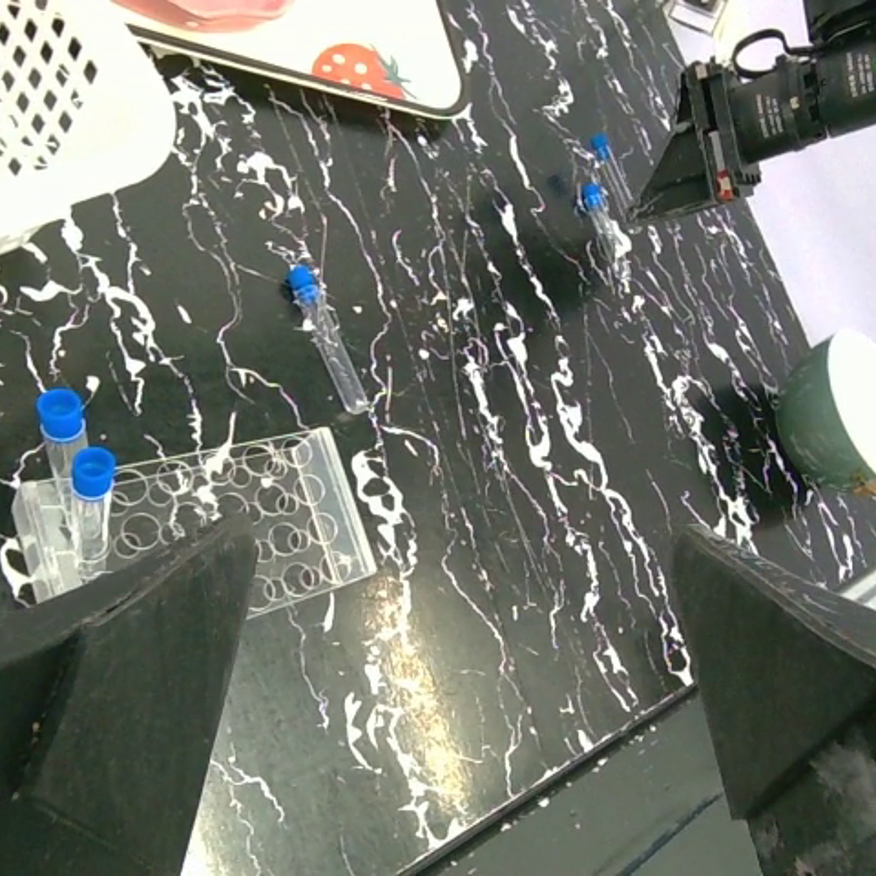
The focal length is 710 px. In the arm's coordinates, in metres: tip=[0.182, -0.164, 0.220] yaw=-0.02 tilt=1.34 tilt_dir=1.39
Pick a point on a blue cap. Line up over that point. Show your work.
Blue cap: pixel (61, 406)
Where the gripper would land: (190, 649)
Offset right in the picture ≈ -0.074 m
Offset up in the picture ≈ 0.062 m
Picture right, in the arm's axes = (cos(yaw), sin(yaw)) = (cos(-0.02), sin(-0.02)) = (1.000, -0.020)
Picture up, in the arm's axes = (-sin(yaw), cos(yaw)) = (0.020, 1.000)
Move = offset right · picture right + offset up · picture up = -0.074 · (1.000, -0.020) + 0.062 · (0.020, 1.000) = (-0.073, 0.063) m
New position = tip + move = (0.182, -0.164) + (-0.073, 0.063) = (0.109, -0.101) m
Length of the move = √((-0.073)² + 0.063²) = 0.096 m
Lined up before moving (within 0.02 m)? 0.096 ≥ 0.02, so no
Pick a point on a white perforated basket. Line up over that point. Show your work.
White perforated basket: pixel (28, 104)
Where the gripper would land: (190, 649)
Offset right in the picture ≈ -0.115 m
Offset up in the picture ≈ 0.205 m
Picture right, in the arm's axes = (cos(yaw), sin(yaw)) = (cos(-0.02), sin(-0.02)) = (1.000, -0.020)
Picture up, in the arm's axes = (-sin(yaw), cos(yaw)) = (0.020, 1.000)
Move = offset right · picture right + offset up · picture up = -0.115 · (1.000, -0.020) + 0.205 · (0.020, 1.000) = (-0.111, 0.207) m
New position = tip + move = (0.182, -0.164) + (-0.111, 0.207) = (0.071, 0.043) m
Length of the move = √((-0.111)² + 0.207²) = 0.235 m
Lined up before moving (within 0.02 m)? 0.235 ≥ 0.02, so no
